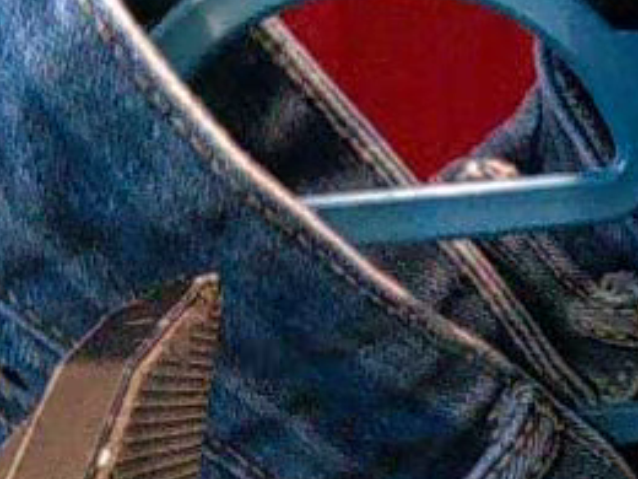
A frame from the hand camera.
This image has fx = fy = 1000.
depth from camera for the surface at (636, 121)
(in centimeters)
14.4
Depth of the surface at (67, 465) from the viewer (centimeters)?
8.1
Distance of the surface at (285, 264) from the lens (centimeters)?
14.0
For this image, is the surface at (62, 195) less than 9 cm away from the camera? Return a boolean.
false
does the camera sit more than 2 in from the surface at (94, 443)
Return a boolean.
true
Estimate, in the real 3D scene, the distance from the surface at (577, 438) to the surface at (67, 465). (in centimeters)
10.4
